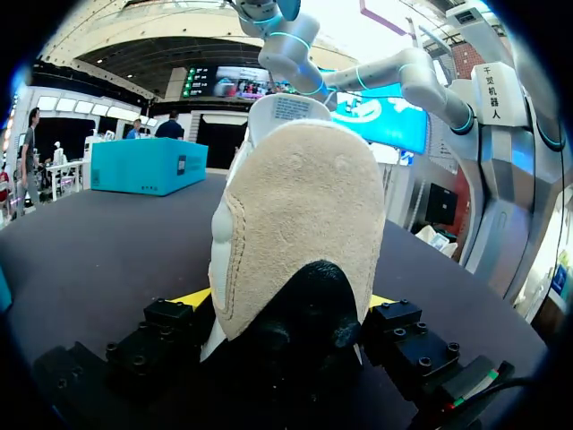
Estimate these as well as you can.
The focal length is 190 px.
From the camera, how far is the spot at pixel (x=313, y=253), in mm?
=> about 61 millimeters
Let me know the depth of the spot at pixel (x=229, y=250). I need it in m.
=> about 0.062 meters
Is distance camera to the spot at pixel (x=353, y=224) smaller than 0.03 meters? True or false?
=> false
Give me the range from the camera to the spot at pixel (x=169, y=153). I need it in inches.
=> about 14.8 inches
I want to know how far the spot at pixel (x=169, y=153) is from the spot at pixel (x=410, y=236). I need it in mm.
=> about 631 millimeters
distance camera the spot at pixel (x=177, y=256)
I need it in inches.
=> about 7.0 inches
